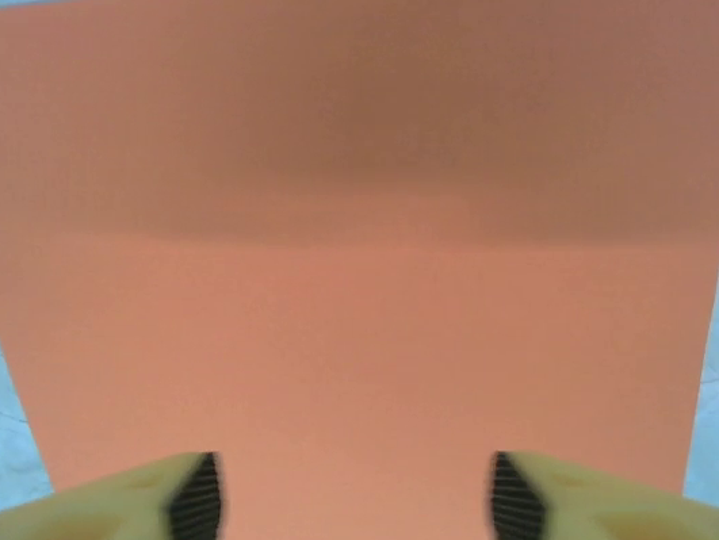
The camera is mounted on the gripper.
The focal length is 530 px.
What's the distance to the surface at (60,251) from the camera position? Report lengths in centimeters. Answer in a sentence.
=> It's about 13.5 cm away.
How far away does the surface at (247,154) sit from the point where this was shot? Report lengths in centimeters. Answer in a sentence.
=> The surface at (247,154) sits about 12.5 cm away.
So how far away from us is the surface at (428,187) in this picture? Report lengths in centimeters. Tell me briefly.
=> 12.7 cm from the camera.
